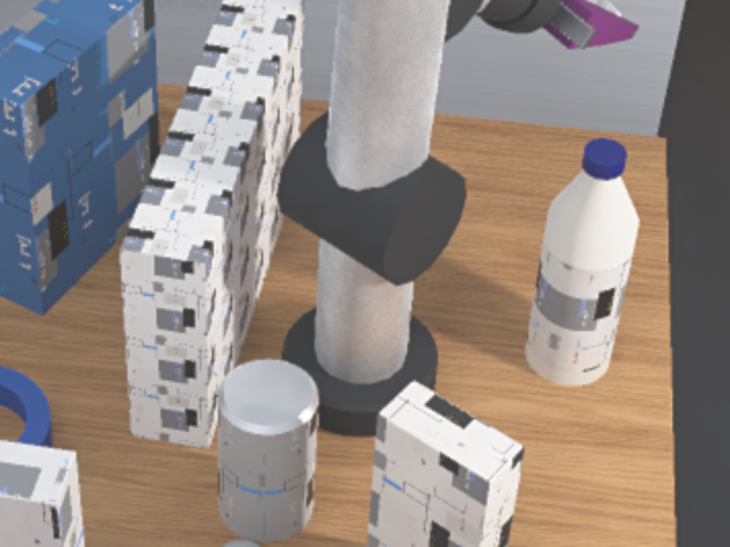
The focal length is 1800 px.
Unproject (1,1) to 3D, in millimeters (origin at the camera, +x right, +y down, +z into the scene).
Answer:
(-344, -258, 1712)

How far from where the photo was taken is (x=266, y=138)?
4.345ft

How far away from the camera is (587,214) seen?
125.6 centimetres

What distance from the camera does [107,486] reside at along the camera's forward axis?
1.273 metres

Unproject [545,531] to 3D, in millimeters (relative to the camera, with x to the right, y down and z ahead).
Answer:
(127, 181, 1263)

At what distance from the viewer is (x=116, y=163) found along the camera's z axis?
1.395m

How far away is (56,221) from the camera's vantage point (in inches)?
53.02

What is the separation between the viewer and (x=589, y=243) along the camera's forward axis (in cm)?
126.1

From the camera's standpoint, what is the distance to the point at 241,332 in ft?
4.460

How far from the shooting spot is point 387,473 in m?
1.131

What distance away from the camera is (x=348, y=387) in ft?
4.276

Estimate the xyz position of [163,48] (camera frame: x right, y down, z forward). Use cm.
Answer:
(-19.3, -21.6, 173.1)
